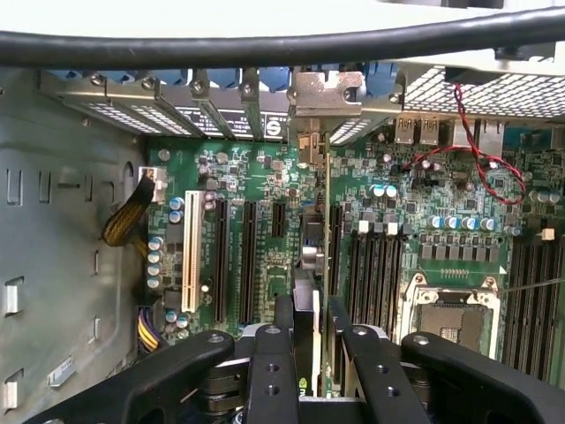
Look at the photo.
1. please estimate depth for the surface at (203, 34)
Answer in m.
0.100 meters
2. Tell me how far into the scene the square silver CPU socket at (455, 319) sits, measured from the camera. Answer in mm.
263 millimeters
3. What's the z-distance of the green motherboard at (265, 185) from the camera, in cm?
25.6 centimeters
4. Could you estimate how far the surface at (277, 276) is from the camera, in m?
0.259 meters
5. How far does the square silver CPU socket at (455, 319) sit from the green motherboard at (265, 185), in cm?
17.6 centimeters
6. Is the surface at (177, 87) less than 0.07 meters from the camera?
Nope
